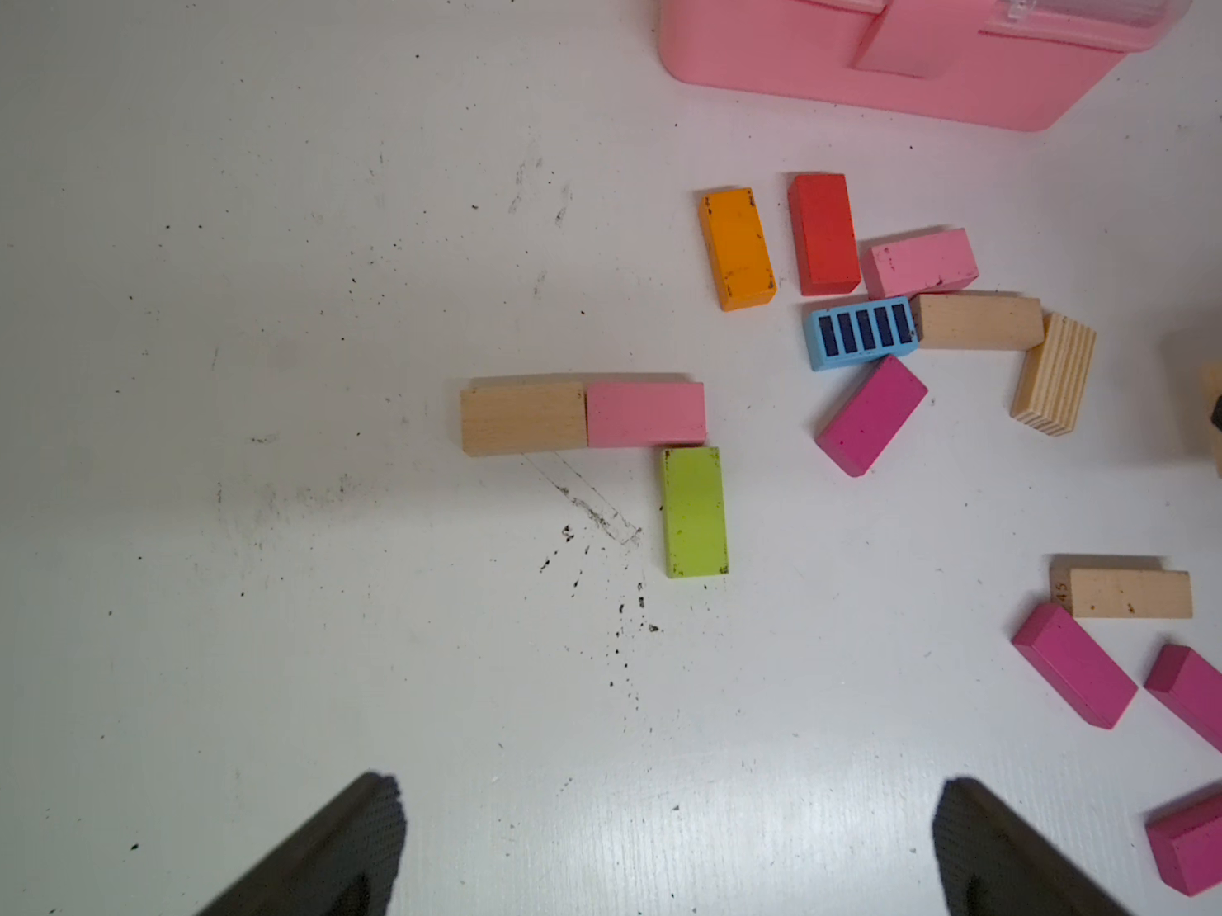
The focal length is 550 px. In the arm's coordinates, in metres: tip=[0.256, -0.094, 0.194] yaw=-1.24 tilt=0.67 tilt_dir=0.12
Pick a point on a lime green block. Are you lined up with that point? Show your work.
Lime green block: pixel (693, 512)
Going straight down, the gripper lands at: (615, 671)
Gap right in the image: about 0.036 m
Gap up in the image: about 0.071 m
Image right, in the arm's axes = (cos(yaw), sin(yaw)) = (cos(-1.24), sin(-1.24)) = (0.325, -0.946)
Image up, in the arm's axes = (-sin(yaw), cos(yaw)) = (0.946, 0.325)
Move = gap right * image right + gap up * image up = 0.036 * (0.325, -0.946) + 0.071 * (0.946, 0.325) = (0.079, -0.011) m
Target = tip + move = (0.256, -0.094) + (0.079, -0.011) = (0.335, -0.105) m
Distance to move = sqrt(0.079^2 + (-0.011)^2) = 0.080 m
Lined up (within 0.02 m)? 0.080 >= 0.02, so no
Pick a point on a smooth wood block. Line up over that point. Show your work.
Smooth wood block: pixel (523, 417)
Going straight down, the gripper lands at: (615, 671)
Gap right in the image: about -0.047 m
Gap up in the image: about 0.113 m
Image right, in the arm's axes = (cos(yaw), sin(yaw)) = (cos(-1.24), sin(-1.24)) = (0.325, -0.946)
Image up, in the arm's axes = (-sin(yaw), cos(yaw)) = (0.946, 0.325)
Move = gap right * image right + gap up * image up = -0.047 * (0.325, -0.946) + 0.113 * (0.946, 0.325) = (0.092, 0.081) m
Target = tip + move = (0.256, -0.094) + (0.092, 0.081) = (0.348, -0.013) m
Distance to move = sqrt(0.092^2 + 0.081^2) = 0.123 m
Lined up before the move (within 0.02 m)? 0.123 >= 0.02, so no
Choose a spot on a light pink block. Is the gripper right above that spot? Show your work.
Light pink block: pixel (645, 415)
Going straight down, the gripper lands at: (615, 671)
Gap right in the image: about 0.012 m
Gap up in the image: about 0.116 m
Image right, in the arm's axes = (cos(yaw), sin(yaw)) = (cos(-1.24), sin(-1.24)) = (0.325, -0.946)
Image up, in the arm's axes = (-sin(yaw), cos(yaw)) = (0.946, 0.325)
Move = gap right * image right + gap up * image up = 0.012 * (0.325, -0.946) + 0.116 * (0.946, 0.325) = (0.114, 0.026) m
Target = tip + move = (0.256, -0.094) + (0.114, 0.026) = (0.370, -0.068) m
Distance to move = sqrt(0.114^2 + 0.026^2) = 0.117 m
Lined up (within 0.02 m)? 0.117 >= 0.02, so no
